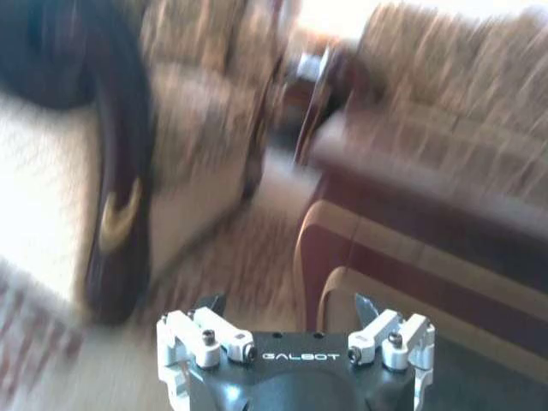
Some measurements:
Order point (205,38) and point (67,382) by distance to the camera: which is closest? I'd say point (67,382).
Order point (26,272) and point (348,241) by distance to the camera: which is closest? I'd say point (348,241).
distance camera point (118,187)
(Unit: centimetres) 64.7 centimetres from the camera.
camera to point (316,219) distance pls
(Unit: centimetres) I'd say 59.0 centimetres.
